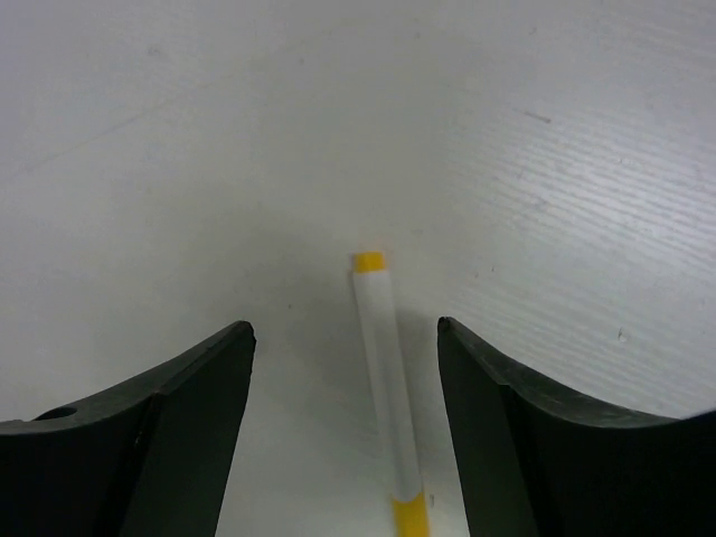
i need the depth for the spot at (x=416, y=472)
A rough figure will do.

about 7 inches

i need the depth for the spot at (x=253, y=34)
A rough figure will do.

about 7 inches

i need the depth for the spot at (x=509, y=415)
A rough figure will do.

about 3 inches

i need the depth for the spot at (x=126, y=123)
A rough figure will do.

about 7 inches

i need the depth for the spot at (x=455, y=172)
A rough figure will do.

about 6 inches

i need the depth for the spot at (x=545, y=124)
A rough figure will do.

about 6 inches

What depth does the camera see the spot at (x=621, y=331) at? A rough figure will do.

about 6 inches

